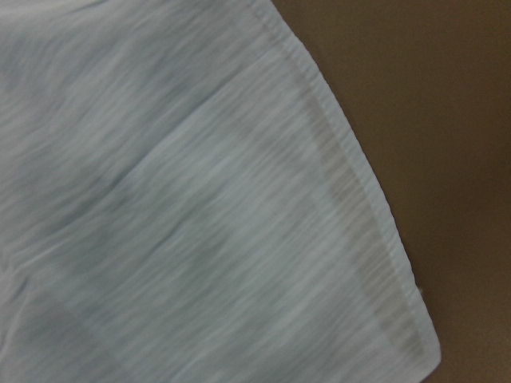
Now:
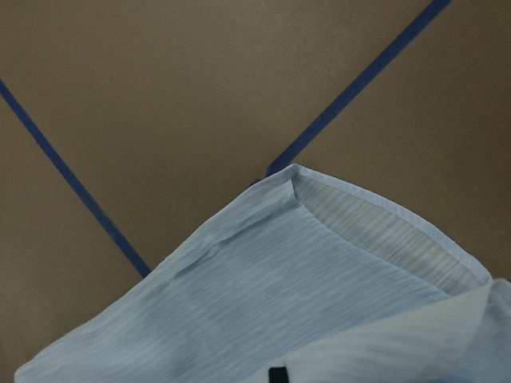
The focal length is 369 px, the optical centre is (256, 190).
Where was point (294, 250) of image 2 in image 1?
out of view
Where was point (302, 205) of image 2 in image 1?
out of view
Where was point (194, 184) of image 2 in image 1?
out of view
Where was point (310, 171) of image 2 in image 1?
out of view
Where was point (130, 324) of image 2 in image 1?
out of view
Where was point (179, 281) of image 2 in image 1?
out of view
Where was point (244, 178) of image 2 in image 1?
out of view
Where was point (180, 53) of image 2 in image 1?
out of view
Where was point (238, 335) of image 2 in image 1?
out of view
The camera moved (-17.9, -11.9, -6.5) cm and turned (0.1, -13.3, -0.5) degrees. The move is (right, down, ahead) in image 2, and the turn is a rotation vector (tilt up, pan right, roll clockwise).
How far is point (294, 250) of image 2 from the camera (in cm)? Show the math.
In image 1: out of view, so can't triangulate
Estimated depth ≈ 27.9 cm
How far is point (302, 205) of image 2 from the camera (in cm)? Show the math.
In image 1: out of view, so can't triangulate
Estimated depth ≈ 28.2 cm
